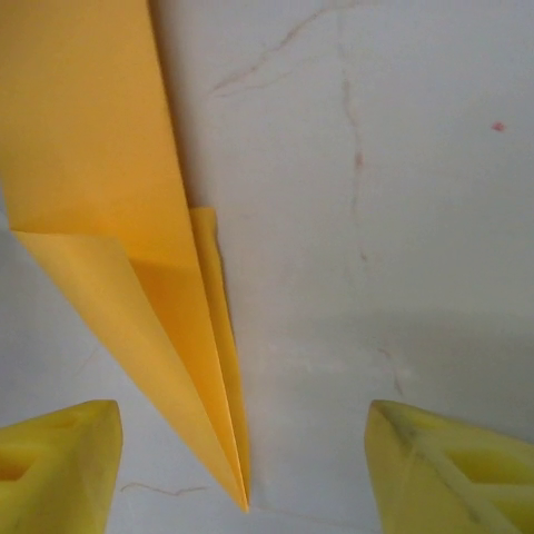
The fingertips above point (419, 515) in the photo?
Yes.
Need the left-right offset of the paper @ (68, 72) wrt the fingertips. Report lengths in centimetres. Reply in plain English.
Lining my fingers up with the paper @ (68, 72) takes a sideways move of 6 cm to the left.
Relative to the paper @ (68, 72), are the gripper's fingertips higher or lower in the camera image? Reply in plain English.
The gripper's fingertips are lower in the camera image.
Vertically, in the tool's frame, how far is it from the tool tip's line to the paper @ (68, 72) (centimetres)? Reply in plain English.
To bring the jaws onto the paper @ (68, 72) vertically in the wrist view, the gripper should travel 7 cm up.
